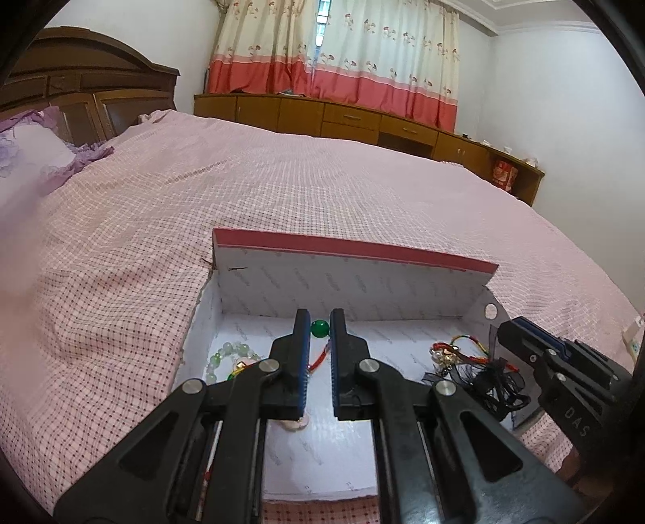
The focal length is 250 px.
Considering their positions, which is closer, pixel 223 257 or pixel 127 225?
pixel 223 257

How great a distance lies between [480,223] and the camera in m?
0.517

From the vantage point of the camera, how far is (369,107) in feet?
6.861

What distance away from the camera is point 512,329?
0.422ft

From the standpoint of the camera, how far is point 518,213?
2.417 ft

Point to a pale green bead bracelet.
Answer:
[226, 353]

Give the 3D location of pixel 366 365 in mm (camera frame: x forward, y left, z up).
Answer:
(78, -16, -37)

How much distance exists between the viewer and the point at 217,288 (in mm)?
195

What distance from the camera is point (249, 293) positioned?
0.206 m

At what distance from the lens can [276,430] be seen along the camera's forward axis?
13.2 centimetres

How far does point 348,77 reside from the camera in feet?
6.366

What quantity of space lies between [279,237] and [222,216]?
198 mm

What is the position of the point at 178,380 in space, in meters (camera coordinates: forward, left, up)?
(0.109, 0.078, -0.069)

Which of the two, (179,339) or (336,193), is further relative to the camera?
(336,193)

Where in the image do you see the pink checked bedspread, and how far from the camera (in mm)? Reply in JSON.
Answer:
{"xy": [282, 194], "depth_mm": 438}

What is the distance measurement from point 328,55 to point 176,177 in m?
2.242

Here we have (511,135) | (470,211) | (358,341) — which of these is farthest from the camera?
(511,135)

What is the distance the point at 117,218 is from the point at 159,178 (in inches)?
7.62

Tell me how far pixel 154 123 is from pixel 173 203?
755 millimetres
